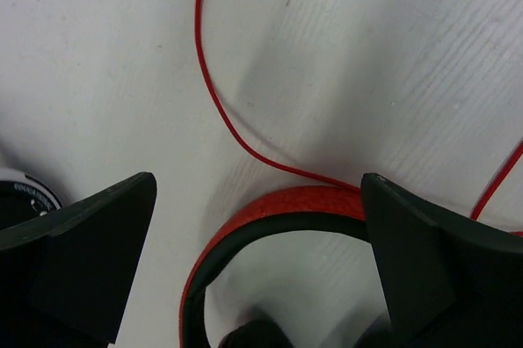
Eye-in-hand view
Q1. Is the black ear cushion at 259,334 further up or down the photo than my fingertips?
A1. down

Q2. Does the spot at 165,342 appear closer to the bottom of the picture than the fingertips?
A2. yes

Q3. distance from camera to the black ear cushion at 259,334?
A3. 22.2 cm

